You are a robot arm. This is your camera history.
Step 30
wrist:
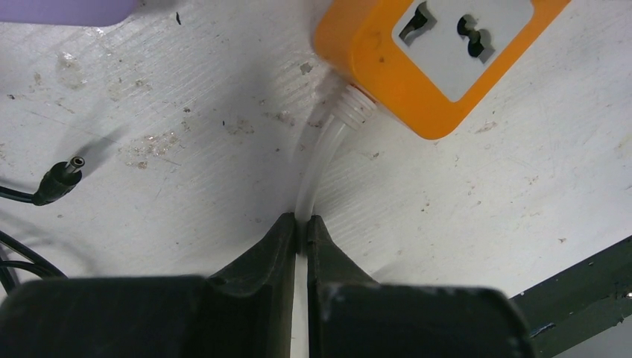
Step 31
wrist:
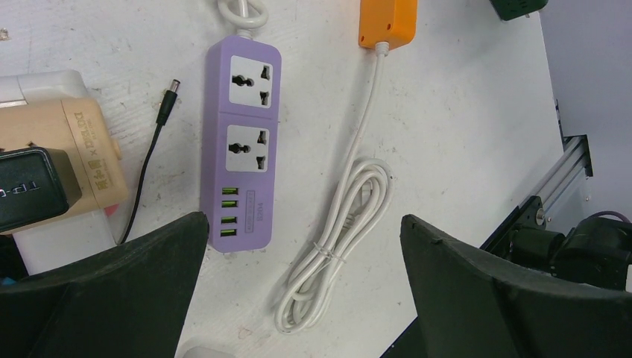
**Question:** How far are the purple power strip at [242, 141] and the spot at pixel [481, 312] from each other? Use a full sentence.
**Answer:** The vector from the purple power strip at [242, 141] to the spot at pixel [481, 312] has a length of 19.7 centimeters.

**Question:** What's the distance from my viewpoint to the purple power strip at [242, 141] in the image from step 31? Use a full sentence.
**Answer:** The purple power strip at [242, 141] in the image from step 31 appears at a camera distance of 24.0 centimeters.

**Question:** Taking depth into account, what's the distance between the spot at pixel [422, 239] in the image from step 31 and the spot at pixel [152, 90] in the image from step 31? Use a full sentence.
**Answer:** In the real scene, the spot at pixel [422, 239] in the image from step 31 and the spot at pixel [152, 90] in the image from step 31 are separated by 21.8 centimeters, point to point.

